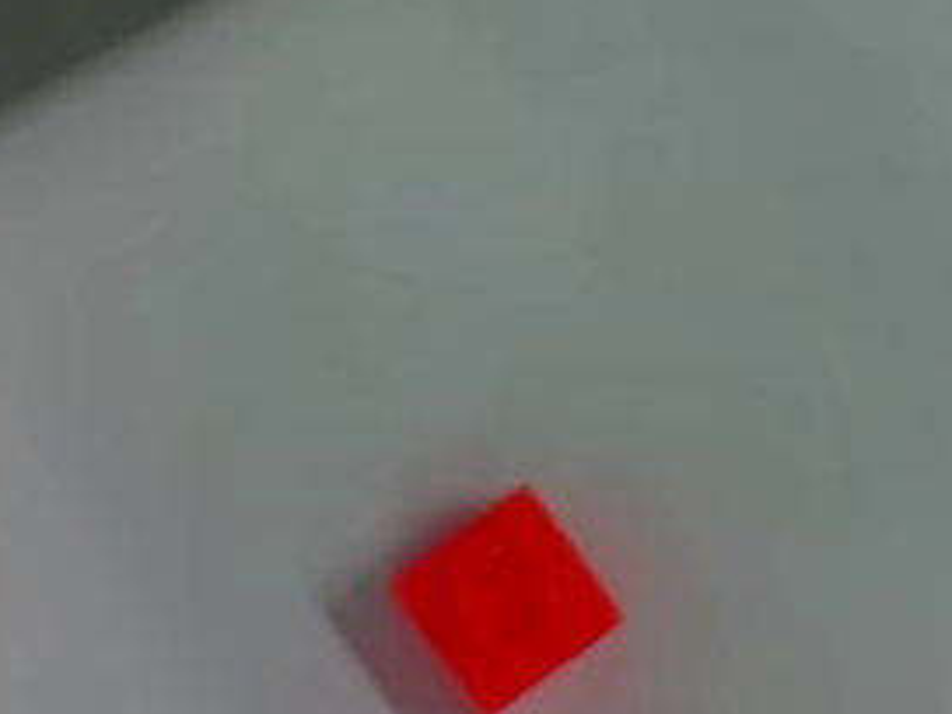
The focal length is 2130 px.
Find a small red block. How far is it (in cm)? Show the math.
Pixel: (505, 596)
Opposite edges: (437, 650), (576, 550)
Apparent size = sqrt((576 - 437)^2 + (650 - 550)^2) = 171 px
Physical size ≈ 1.5 cm
Distance from the camera = focal length * physical size / apparent size = 2130 * 1.5 / 171 = 18.7 cm
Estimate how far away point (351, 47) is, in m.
0.203
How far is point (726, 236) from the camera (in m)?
0.203
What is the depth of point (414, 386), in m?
0.198
